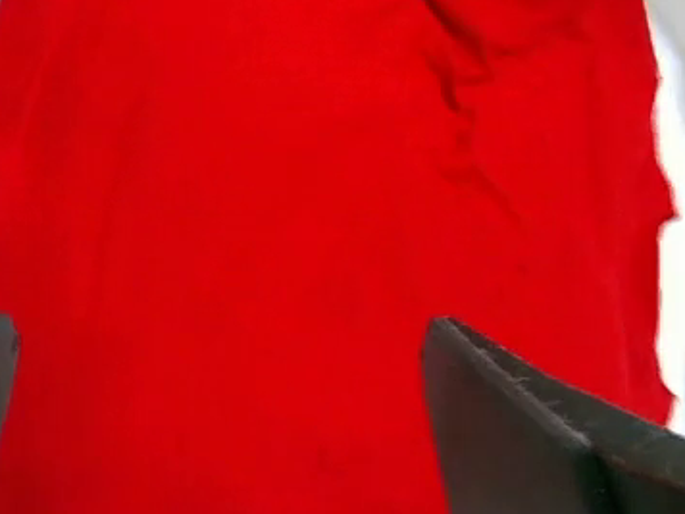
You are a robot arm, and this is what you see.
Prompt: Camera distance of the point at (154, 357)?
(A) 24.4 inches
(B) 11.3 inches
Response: (B) 11.3 inches

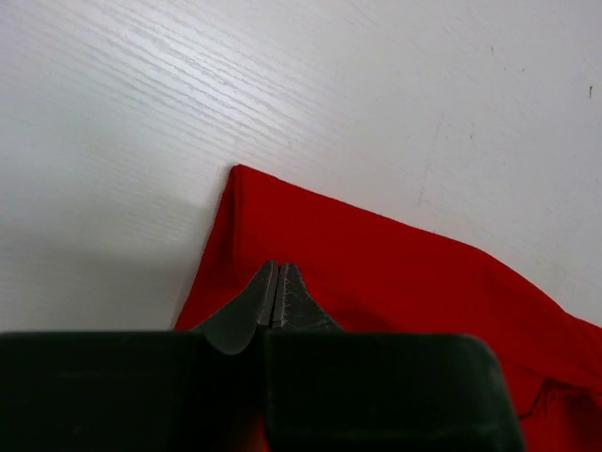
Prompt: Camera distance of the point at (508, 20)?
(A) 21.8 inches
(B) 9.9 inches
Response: (B) 9.9 inches

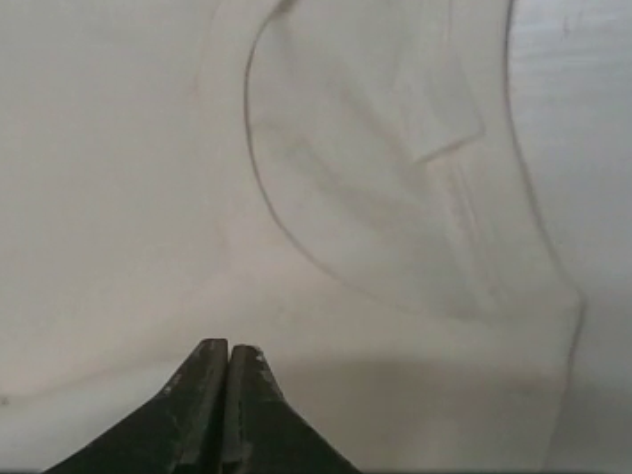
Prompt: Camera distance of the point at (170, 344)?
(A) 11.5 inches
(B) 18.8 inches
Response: (A) 11.5 inches

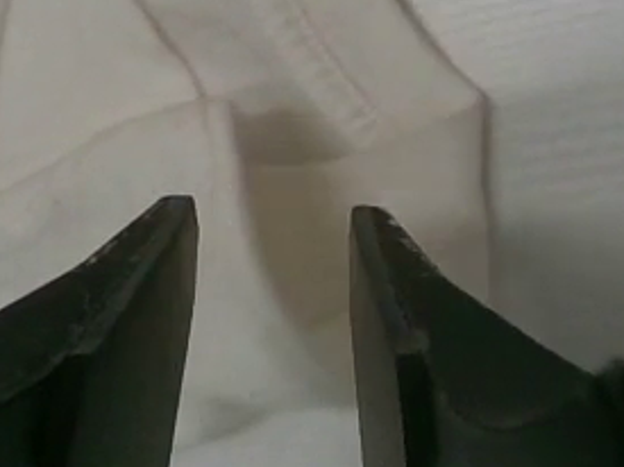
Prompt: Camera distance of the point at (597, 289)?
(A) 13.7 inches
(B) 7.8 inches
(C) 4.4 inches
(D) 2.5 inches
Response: (B) 7.8 inches

